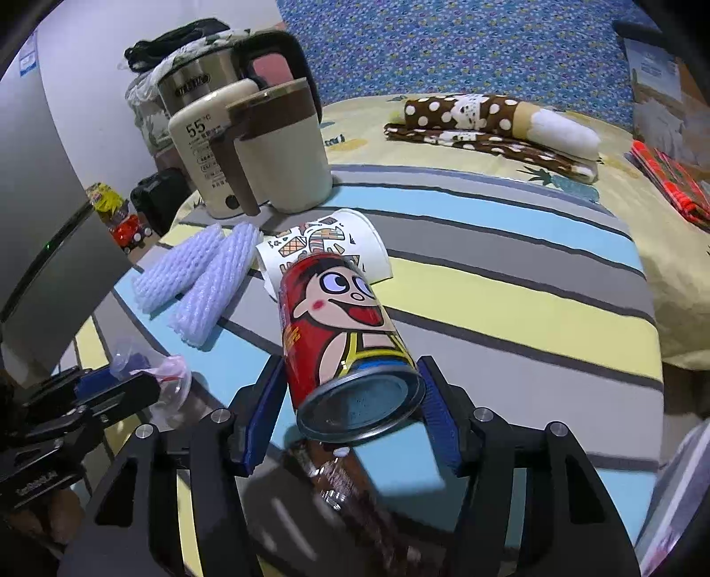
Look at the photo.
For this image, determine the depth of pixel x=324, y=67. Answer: 1053 mm.
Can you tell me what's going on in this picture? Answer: A black gripper is holding a red can with a cartoon face over a striped surface, with a tipped-over paper cup, foam netting and large mugs nearby and a bed behind.
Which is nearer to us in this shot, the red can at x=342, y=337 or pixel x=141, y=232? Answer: The red can at x=342, y=337.
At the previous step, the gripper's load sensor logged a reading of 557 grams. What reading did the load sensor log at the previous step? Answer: It logged 557 grams.
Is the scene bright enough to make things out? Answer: Yes, it is well lit and the main objects are easy to make out.
